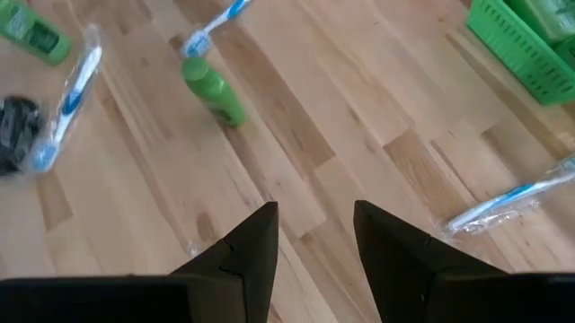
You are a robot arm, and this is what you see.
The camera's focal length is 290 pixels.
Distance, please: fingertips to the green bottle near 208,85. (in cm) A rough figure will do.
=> Approx. 17 cm.
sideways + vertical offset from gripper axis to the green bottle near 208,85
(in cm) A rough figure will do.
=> 8 cm to the left, then 3 cm up.
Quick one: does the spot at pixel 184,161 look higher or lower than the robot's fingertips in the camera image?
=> Higher.
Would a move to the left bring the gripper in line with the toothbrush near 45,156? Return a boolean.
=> True
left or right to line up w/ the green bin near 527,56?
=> Right.
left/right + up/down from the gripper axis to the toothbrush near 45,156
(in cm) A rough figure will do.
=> 28 cm to the left, then 5 cm down.
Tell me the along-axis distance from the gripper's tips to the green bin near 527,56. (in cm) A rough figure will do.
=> Approx. 20 cm.
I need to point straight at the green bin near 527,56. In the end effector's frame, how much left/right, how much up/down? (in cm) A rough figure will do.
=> 22 cm to the right, then 5 cm up.
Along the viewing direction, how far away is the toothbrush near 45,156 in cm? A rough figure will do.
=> Approx. 31 cm.
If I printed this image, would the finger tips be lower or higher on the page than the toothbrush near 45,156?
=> Lower.
